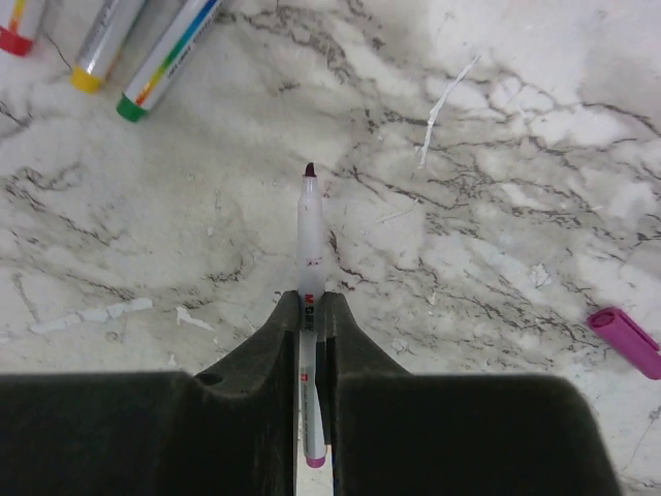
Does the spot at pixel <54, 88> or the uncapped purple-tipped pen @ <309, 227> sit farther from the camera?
It's the spot at pixel <54, 88>.

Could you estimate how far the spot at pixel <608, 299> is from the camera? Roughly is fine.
Estimated at 18 centimeters.

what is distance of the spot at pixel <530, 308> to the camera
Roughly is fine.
Estimated at 18 centimeters.

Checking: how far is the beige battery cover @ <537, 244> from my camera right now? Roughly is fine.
This image doesn't seem to have a beige battery cover in it.

